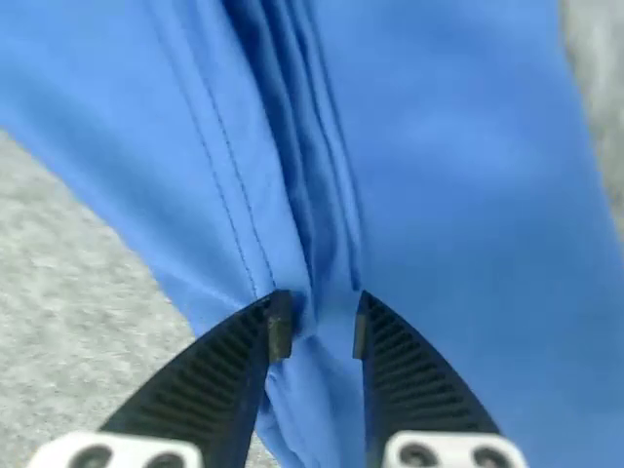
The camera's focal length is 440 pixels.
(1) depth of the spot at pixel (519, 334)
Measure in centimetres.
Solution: It's roughly 14.9 centimetres from the lens.
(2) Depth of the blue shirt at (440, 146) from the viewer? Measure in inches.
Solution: 4.8 inches from the camera.
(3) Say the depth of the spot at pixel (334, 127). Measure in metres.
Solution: Its depth is about 0.120 metres.
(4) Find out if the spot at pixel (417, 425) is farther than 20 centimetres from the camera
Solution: no
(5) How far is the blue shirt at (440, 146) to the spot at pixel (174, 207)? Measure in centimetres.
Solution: ~8.0 centimetres
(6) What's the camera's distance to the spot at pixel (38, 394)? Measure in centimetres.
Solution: Estimated at 18.0 centimetres.
